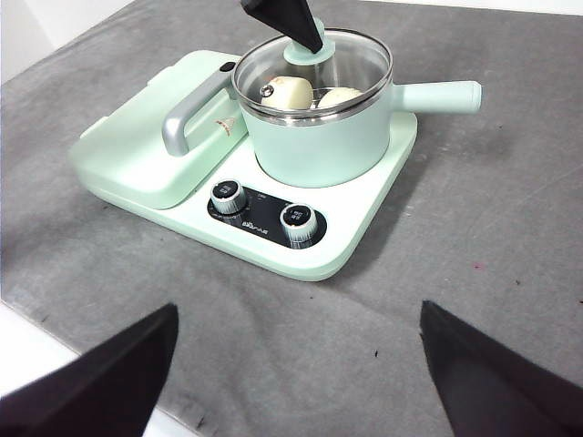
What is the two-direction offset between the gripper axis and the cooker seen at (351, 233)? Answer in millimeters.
48 right, 79 down
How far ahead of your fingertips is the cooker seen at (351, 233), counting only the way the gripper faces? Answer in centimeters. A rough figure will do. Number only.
24
